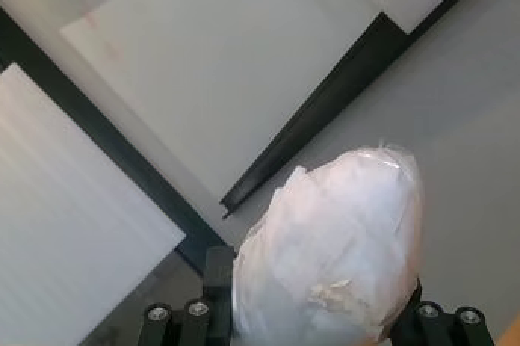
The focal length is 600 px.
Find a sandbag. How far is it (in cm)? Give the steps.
Position in the image: (339, 244)
Edge pixels: (233, 263), (420, 274)
Size in pixels = √((420 − 233)² + (274 − 263)²) = 187 px
Actual size ≈ 4.6 cm
Distance from the camera = focal length × actual size ÷ size in pixels = 600 × 4.6 ÷ 187 = 14.8 cm
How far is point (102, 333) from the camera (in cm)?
218.9
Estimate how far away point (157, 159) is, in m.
2.17
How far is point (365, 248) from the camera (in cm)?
13.4
